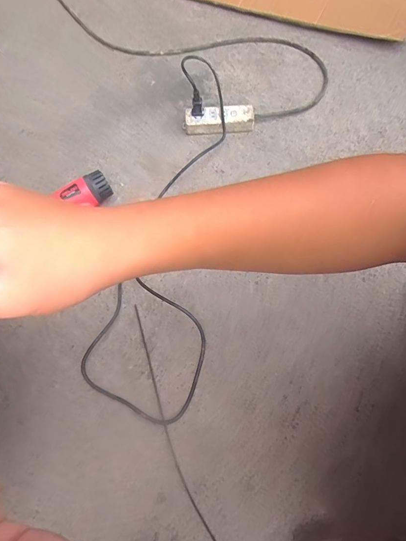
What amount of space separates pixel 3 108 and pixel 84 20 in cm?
34.9

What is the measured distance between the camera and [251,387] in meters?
0.545

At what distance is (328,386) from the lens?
21.42 inches

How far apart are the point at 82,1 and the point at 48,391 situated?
3.344ft

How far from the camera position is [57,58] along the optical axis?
848 millimetres

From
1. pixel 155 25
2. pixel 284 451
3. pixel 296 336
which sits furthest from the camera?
pixel 155 25

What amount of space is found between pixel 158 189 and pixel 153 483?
20.76 inches

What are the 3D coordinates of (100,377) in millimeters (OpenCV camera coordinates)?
(-173, 181, 554)

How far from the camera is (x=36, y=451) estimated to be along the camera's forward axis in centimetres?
51.3

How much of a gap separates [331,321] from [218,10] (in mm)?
883

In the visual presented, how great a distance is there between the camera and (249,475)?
498mm

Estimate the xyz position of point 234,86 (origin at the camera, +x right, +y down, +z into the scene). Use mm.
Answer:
(78, -455, 814)

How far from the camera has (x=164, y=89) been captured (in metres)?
0.807

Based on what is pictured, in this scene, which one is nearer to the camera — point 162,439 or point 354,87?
point 162,439

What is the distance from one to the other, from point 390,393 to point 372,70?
764mm

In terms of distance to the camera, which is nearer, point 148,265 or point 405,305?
point 148,265

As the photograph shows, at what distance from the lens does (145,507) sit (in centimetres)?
48.4

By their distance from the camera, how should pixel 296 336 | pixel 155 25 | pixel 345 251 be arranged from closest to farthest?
pixel 345 251, pixel 296 336, pixel 155 25

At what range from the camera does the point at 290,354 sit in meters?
0.564

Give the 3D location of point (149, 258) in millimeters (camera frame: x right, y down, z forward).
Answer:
(-34, -7, 208)

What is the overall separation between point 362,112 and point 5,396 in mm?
947

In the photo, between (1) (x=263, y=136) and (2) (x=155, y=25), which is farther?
(2) (x=155, y=25)

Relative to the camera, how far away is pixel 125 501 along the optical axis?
0.488 m
